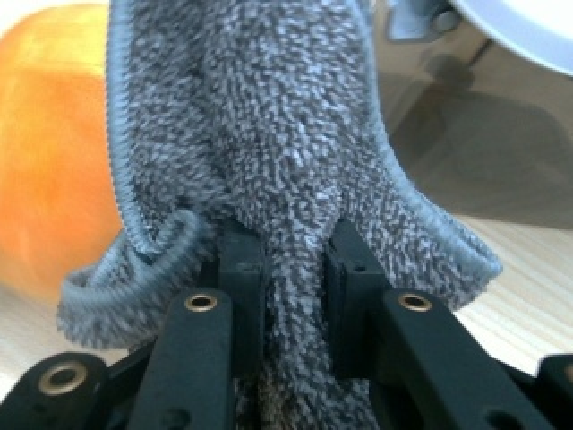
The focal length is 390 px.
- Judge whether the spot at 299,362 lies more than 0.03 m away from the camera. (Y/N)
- Y.
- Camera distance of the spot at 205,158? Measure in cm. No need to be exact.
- About 9 cm.
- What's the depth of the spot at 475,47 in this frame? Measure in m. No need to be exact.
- About 0.16 m.
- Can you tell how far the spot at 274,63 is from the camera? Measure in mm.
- About 87 mm.
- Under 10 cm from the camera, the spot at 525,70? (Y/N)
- N.
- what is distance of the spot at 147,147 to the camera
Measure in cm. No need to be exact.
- About 9 cm.
